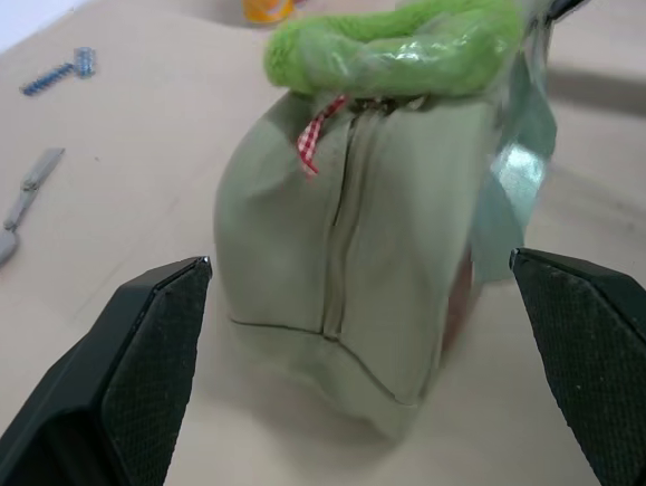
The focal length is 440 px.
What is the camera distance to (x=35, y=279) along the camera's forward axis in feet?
1.000

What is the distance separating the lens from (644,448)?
6.2 cm

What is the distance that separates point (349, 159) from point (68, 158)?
1.125 ft

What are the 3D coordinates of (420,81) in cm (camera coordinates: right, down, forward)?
(3.0, -5.1, 13.7)

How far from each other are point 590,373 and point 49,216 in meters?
0.378

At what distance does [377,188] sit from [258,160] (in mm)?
48

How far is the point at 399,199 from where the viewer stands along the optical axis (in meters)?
0.139

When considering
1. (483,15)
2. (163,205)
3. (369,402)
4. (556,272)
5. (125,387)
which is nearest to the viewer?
(125,387)

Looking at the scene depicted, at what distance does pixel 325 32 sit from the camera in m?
0.142

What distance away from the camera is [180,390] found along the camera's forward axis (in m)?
0.081

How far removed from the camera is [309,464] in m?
0.215

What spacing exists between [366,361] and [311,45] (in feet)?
0.390

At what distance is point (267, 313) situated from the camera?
182 millimetres

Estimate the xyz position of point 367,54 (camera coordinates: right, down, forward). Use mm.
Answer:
(14, -59, 136)

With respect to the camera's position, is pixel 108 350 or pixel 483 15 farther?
pixel 483 15

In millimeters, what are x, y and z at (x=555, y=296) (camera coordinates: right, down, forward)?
(45, 10, 85)

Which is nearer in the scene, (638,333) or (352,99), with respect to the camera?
(638,333)

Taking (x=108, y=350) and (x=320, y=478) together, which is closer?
(x=108, y=350)

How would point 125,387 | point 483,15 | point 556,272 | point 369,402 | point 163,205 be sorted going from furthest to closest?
1. point 163,205
2. point 369,402
3. point 483,15
4. point 556,272
5. point 125,387

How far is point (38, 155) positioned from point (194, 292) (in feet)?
1.284

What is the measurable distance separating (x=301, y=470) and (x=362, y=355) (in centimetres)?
8.1

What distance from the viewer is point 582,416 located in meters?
0.075

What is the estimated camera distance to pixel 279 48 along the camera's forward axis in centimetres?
14.5
